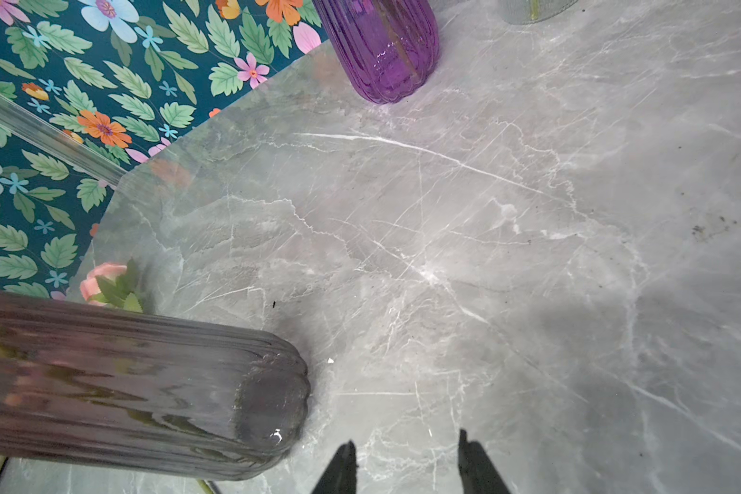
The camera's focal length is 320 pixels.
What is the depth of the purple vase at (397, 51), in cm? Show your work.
Actual size ≈ 10.5 cm
Opposite edges: (335, 51), (438, 51)
Size in pixels = 438 - 335 = 103 px
Depth = focal length × actual size / size in pixels = 320 × 10.5 / 103 = 32.6 cm
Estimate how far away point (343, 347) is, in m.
0.26
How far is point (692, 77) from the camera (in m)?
0.21
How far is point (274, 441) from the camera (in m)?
0.23
